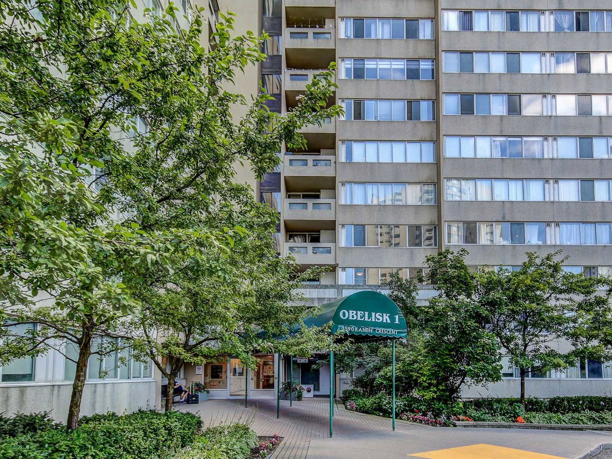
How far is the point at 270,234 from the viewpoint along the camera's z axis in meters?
14.9

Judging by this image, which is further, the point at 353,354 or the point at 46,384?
the point at 353,354

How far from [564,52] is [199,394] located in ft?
101

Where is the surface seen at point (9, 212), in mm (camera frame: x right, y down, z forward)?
(-2553, -147, 4897)

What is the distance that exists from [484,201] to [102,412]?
25.8 metres

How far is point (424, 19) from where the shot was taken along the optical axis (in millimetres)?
37371

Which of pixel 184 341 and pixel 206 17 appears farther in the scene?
pixel 206 17

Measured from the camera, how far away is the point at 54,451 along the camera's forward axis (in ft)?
26.0

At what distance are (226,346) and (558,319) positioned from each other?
44.6ft

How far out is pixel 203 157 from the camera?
32.1ft

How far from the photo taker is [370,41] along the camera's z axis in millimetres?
37110

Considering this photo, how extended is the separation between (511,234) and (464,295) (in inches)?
572

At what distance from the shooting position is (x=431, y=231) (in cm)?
3531

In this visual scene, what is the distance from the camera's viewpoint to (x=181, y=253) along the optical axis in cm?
671

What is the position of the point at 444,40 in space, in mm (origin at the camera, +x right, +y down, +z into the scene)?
(9086, -12374, 36079)

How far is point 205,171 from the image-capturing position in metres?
10.1

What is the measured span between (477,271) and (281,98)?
20.6 meters

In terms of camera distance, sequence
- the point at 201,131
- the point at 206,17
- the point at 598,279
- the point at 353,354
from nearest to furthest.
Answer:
the point at 201,131 < the point at 598,279 < the point at 353,354 < the point at 206,17

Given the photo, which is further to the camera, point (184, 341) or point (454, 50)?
point (454, 50)

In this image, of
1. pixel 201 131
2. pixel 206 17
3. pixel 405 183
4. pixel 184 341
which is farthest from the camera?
pixel 405 183

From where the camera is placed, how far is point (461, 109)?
35.5 m

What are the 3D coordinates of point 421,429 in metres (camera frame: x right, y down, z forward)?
(3.47, 6.01, 16.56)

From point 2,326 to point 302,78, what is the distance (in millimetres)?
31042
